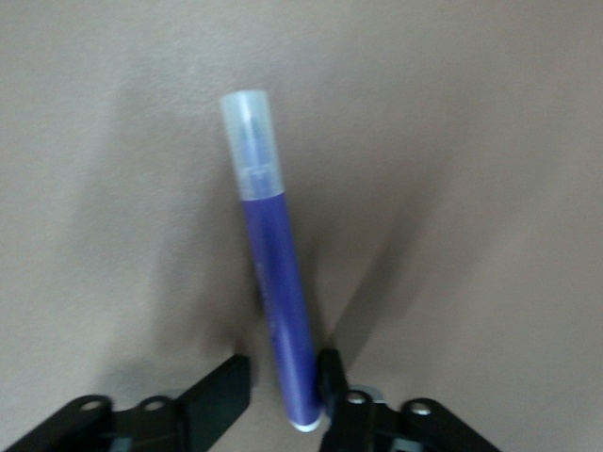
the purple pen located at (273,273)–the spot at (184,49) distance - 3.3 inches
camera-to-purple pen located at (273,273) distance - 5.2 inches
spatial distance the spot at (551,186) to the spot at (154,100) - 6.3 inches
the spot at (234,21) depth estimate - 4.9 inches
